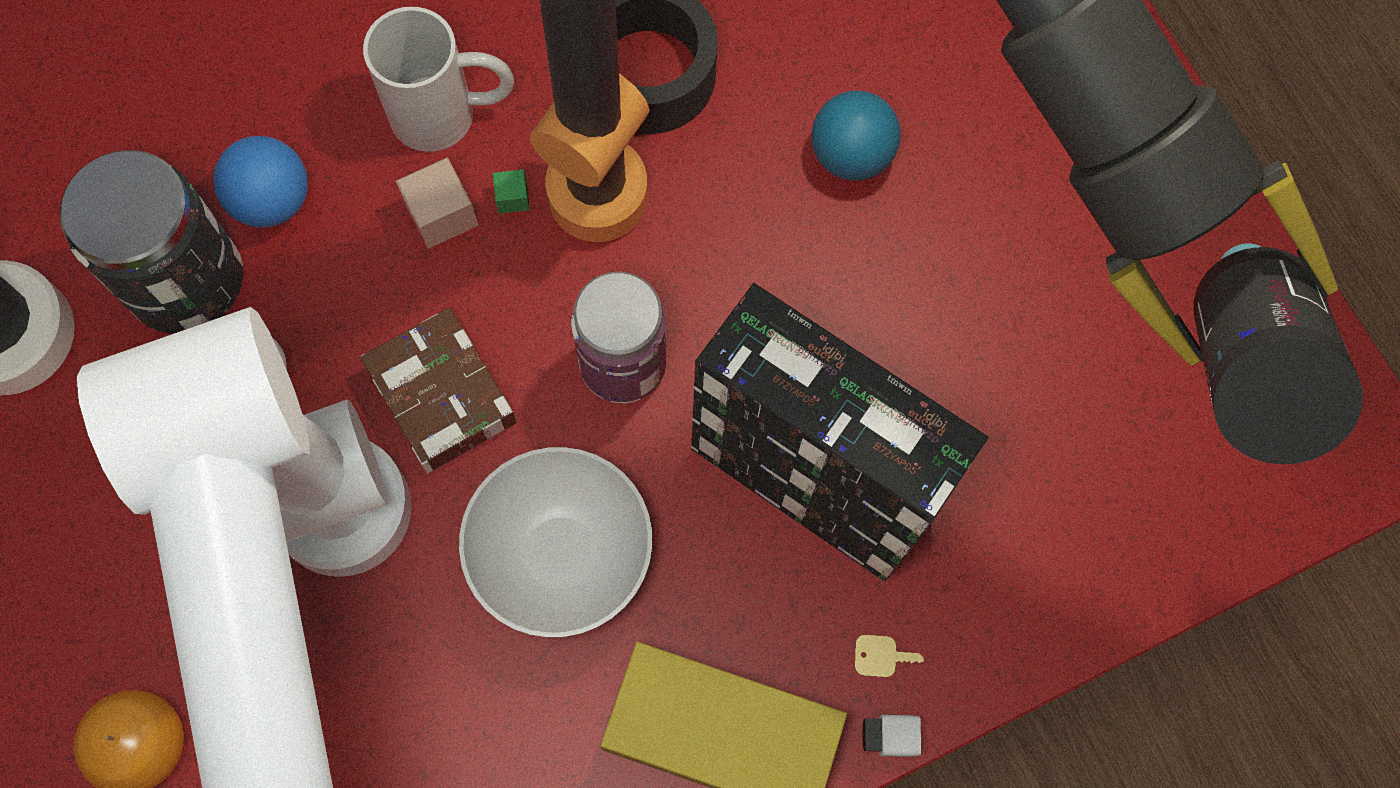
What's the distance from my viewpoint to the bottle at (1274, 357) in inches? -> 26.3
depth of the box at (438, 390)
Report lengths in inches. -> 41.2
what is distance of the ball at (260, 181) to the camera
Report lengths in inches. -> 41.5
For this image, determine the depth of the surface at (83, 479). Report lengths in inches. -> 41.4
